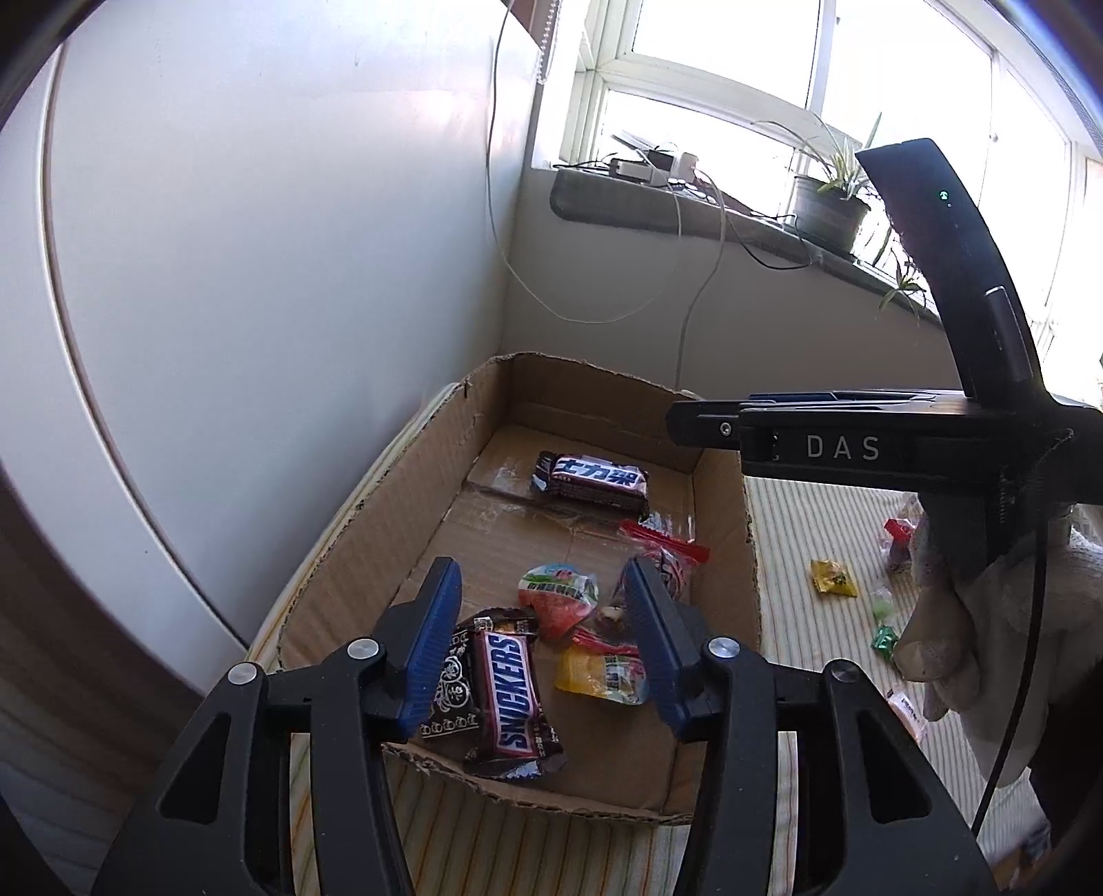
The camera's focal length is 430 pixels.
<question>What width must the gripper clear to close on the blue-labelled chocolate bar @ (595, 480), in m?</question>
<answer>I'd estimate 0.030 m.</answer>
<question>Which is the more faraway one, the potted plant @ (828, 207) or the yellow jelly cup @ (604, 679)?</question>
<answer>That's the potted plant.</answer>
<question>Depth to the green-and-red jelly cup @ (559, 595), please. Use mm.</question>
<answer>Roughly 198 mm.</answer>
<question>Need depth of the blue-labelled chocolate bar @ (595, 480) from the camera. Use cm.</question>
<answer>About 25.7 cm from the camera.</answer>
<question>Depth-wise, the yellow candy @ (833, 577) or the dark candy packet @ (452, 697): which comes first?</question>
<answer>The dark candy packet, by the look of it.</answer>
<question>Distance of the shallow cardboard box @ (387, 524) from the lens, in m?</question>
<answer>Its depth is about 0.188 m.</answer>
